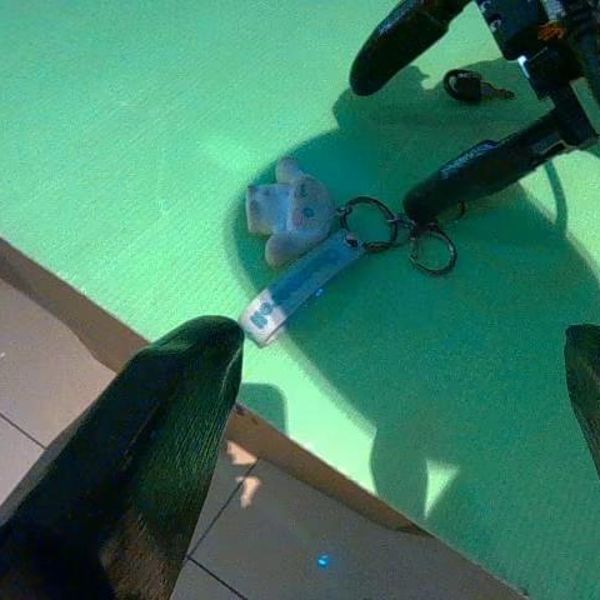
**Question:** What's the actual width across the small pale plush figure charm? (Unit: cm) Answer in a sentence.
**Answer:** A grasp on the small pale plush figure charm requires a jaw opening of about 3.5 centimetres.

**Question:** For this image, determine the depth of the small pale plush figure charm. (Unit: cm) Answer in a sentence.
**Answer:** The small pale plush figure charm lies at roughly 20.9 centimetres from the camera.

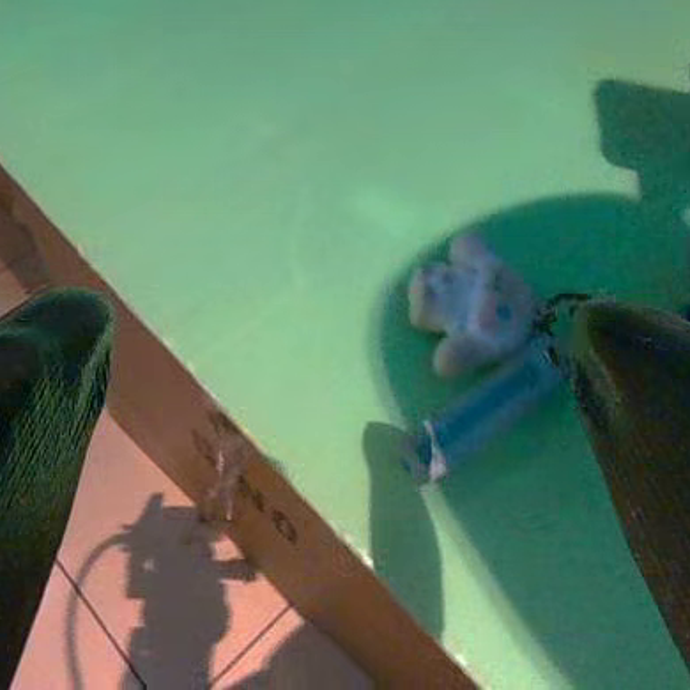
**Question:** What's the actual width across the blue tube? (Unit: cm) Answer in a sentence.
**Answer:** A grasp on the blue tube requires a jaw opening of about 1.5 centimetres.

**Question:** For this image, determine the depth of the blue tube. (Unit: cm) Answer in a sentence.
**Answer:** The blue tube lies at roughly 20.7 centimetres from the camera.

